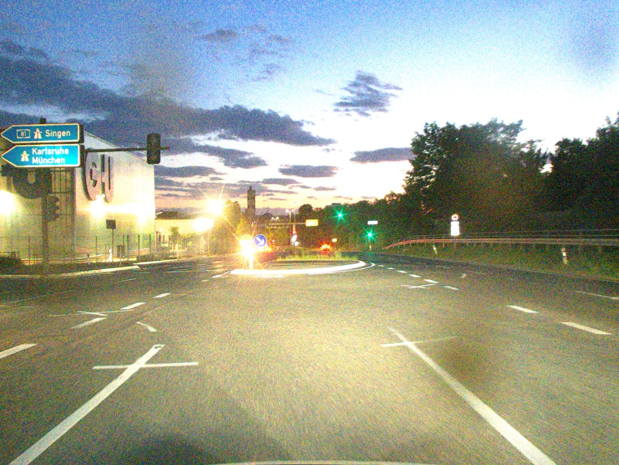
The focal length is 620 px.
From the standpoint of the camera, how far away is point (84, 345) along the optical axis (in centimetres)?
895

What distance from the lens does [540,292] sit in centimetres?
1866

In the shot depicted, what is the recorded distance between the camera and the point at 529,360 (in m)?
8.14

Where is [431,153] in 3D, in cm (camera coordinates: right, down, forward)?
(1367, -843, 6993)

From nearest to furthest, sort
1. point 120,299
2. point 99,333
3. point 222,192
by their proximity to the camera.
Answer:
1. point 99,333
2. point 120,299
3. point 222,192

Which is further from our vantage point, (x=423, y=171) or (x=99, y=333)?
(x=423, y=171)

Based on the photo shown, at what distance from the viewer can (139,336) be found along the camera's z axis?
978cm

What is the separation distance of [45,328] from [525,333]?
27.7 feet

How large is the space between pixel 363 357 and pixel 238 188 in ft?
68.8

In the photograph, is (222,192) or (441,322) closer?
(441,322)

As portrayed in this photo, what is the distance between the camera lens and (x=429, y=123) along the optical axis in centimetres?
7482

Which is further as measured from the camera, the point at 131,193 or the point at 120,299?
the point at 131,193

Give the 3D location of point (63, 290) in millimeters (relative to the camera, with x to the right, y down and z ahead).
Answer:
(-8463, 1885, 21340)

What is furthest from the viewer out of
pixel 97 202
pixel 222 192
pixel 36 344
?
pixel 97 202

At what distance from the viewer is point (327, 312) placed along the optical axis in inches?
526

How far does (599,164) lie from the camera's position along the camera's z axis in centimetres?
3806

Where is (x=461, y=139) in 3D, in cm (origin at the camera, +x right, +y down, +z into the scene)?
(1587, -923, 6552)

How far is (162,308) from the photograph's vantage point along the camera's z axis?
45.7 feet

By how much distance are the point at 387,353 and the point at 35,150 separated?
25.0 m

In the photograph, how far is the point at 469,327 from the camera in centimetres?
1113

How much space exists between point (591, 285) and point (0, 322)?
18191 mm

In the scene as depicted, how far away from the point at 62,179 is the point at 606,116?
4478 cm

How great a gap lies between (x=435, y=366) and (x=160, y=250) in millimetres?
56931
